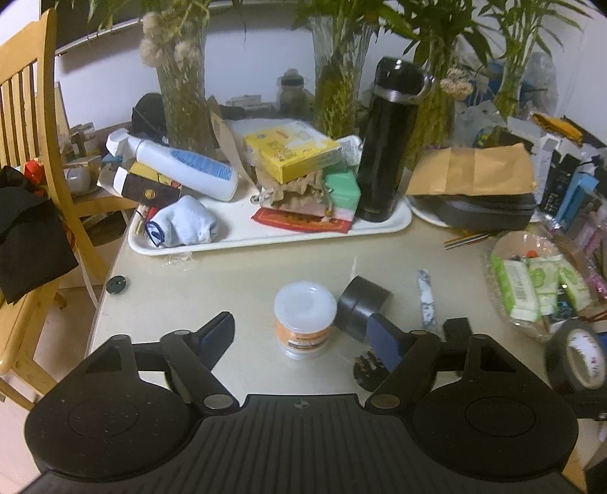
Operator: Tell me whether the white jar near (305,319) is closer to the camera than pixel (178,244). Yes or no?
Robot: Yes.
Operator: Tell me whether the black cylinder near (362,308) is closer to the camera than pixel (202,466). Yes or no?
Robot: No.
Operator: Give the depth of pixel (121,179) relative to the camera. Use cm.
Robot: 34.8 cm from the camera.
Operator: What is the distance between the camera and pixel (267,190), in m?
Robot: Close to 0.341 m.
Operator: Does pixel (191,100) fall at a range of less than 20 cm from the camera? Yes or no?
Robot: No.
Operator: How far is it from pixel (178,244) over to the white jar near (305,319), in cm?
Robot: It comes to 20.5 cm.
